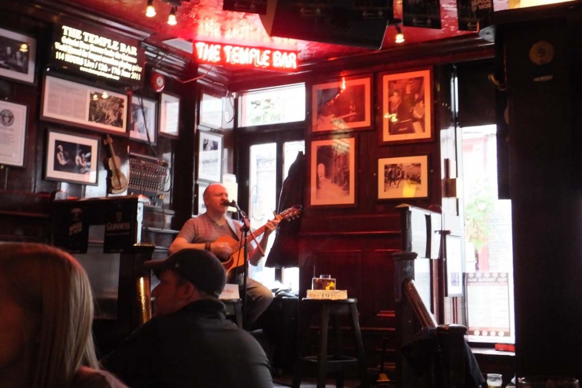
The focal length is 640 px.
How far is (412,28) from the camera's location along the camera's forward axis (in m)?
6.29

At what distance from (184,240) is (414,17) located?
9.35ft

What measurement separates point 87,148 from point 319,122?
99.9 inches

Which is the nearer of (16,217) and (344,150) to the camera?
(16,217)

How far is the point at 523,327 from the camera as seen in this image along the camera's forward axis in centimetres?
261

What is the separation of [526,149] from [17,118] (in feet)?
14.9

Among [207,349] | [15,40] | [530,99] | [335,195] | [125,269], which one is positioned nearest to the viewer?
[207,349]

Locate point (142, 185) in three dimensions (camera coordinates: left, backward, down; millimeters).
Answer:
(1570, -6777, -87)

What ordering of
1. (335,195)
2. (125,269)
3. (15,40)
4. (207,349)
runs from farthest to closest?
(335,195) → (15,40) → (125,269) → (207,349)

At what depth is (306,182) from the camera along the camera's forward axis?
23.8 ft

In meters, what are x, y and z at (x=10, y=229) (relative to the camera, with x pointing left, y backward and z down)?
(2.41, -5.51, 0.31)

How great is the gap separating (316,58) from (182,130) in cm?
175

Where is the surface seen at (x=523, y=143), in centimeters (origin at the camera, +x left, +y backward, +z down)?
(-99, -272, -22)

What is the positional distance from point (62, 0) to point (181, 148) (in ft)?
6.98

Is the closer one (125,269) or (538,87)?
(538,87)

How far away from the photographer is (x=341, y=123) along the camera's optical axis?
23.4ft

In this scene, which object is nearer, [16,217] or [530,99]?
[530,99]

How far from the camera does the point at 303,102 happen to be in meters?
7.68

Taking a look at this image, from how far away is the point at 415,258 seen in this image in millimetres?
4281

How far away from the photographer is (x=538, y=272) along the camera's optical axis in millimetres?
2617

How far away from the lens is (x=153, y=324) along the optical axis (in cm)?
237

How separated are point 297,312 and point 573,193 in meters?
4.67

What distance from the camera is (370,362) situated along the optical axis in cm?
649
